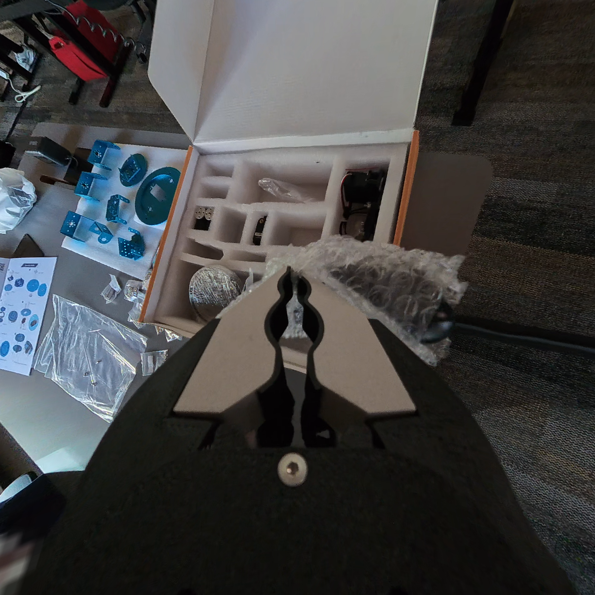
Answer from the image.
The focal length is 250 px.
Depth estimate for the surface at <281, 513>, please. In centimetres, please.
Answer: Looks like 4.4 cm.
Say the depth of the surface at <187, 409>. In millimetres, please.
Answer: I'd say 65 mm.
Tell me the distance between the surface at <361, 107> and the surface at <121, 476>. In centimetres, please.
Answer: 37.5 cm or so.
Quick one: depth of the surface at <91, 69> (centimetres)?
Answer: Estimated at 206.4 cm.
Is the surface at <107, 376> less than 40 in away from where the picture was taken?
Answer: Yes
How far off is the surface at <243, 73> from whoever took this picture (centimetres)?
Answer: Close to 35.8 cm.
